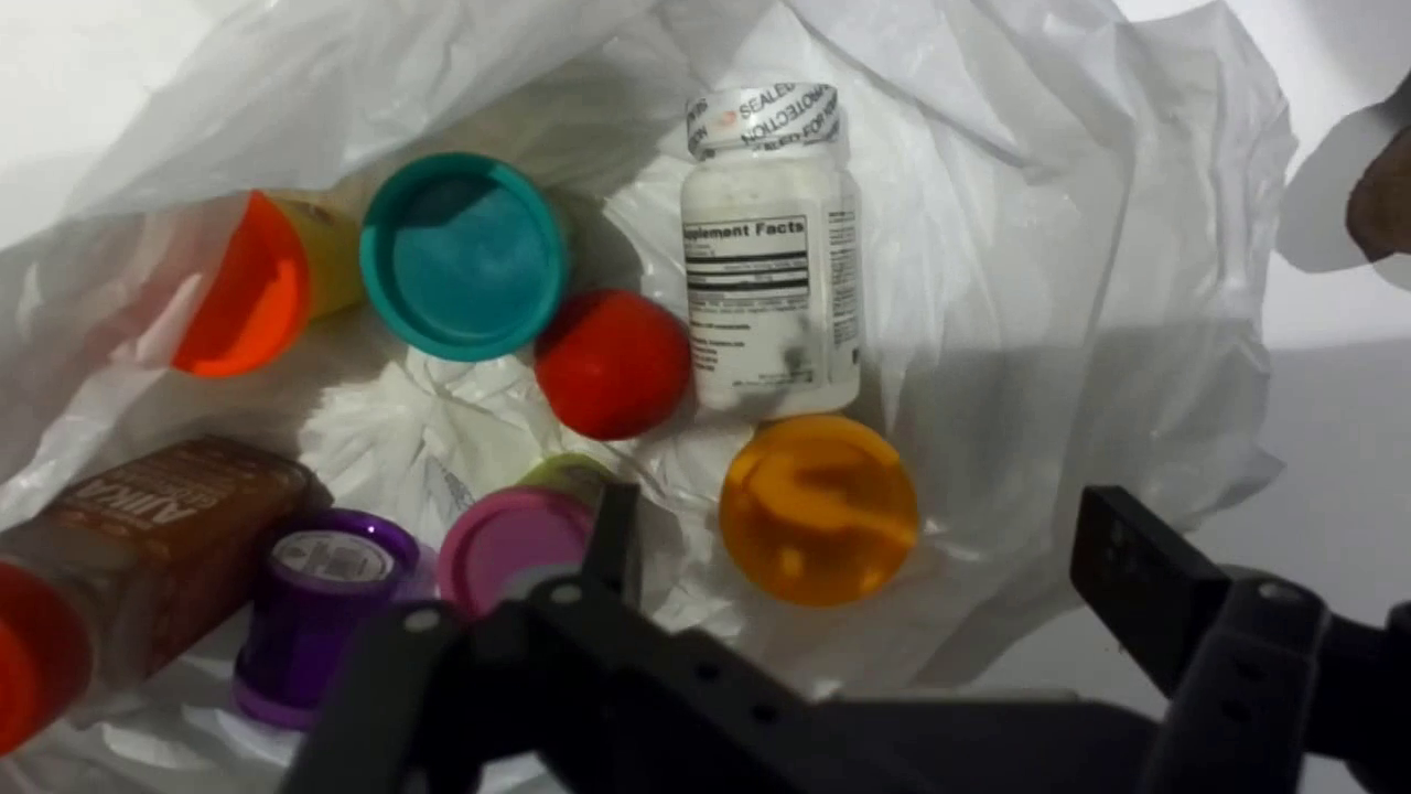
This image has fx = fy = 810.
Pushing it toward the image centre, which direction does the purple lid seen at (340, 564) go: left or right?
right
Would a line sliding down from the top of the photo reach the purple lid seen at (340, 564) before the teal lid seen at (463, 255)?
no
If you crop this photo a little at a time from the top edge, which of the purple lid seen at (340, 564) or the teal lid seen at (463, 255) gets cut off first?
the teal lid
